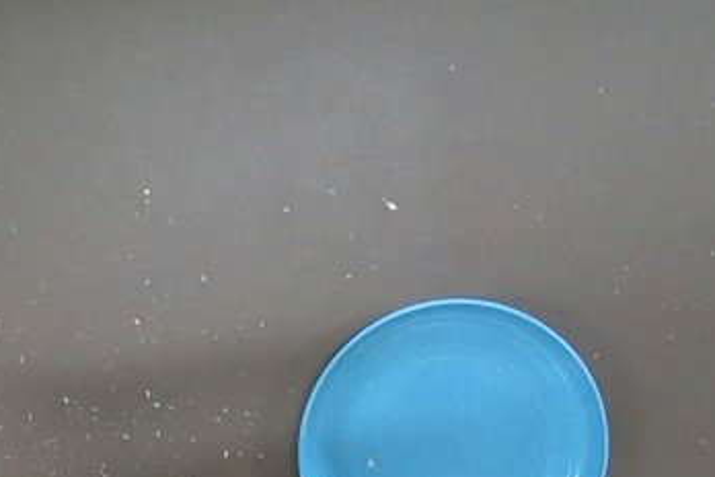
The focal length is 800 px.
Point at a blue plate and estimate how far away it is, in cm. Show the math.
Position in the image: (455, 426)
Endpoints: (300, 449), (607, 449)
Size in the image = 607 - 300 = 307 px
Actual size ≈ 19.7 cm
Depth = focal length × actual size / size in the image = 800 × 19.7 / 307 = 51.3 cm
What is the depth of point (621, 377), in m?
0.525
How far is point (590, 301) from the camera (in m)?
0.517
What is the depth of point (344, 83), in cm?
49.5
